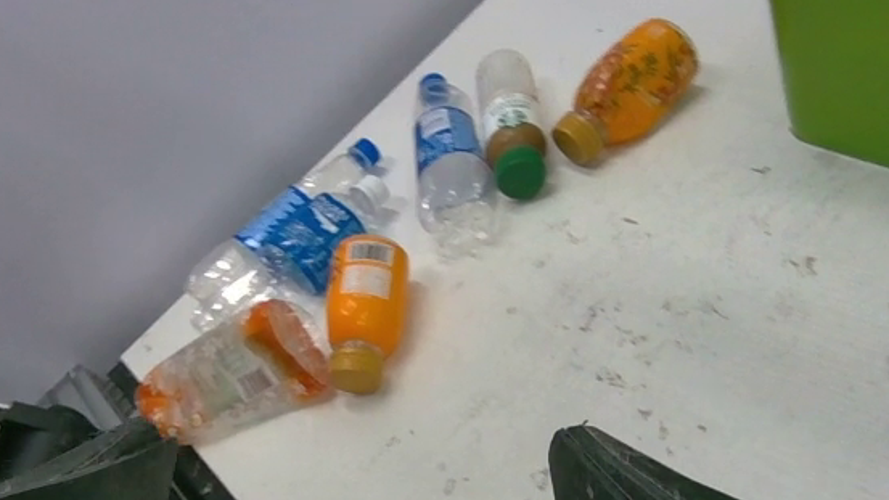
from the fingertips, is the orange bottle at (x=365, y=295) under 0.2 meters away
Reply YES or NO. NO.
